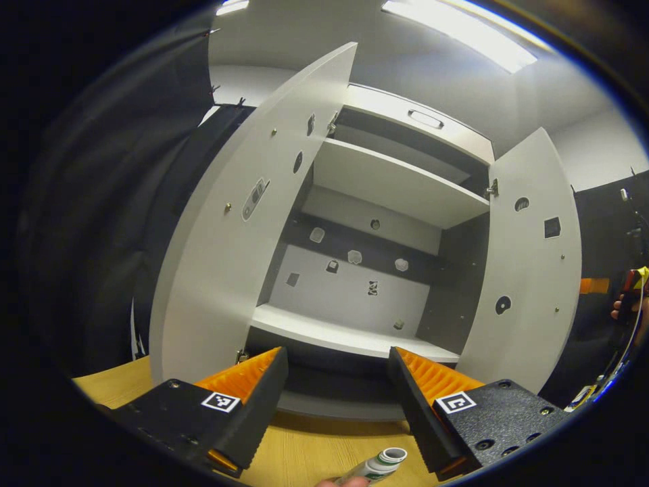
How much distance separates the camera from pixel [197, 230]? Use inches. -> Approximately 5.2 inches.
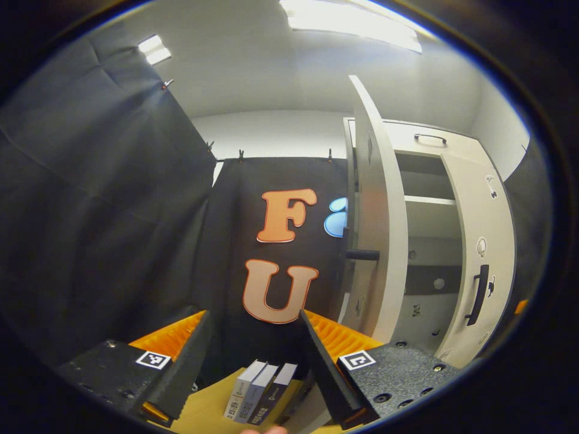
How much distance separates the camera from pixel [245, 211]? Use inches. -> Approximately 35.4 inches.
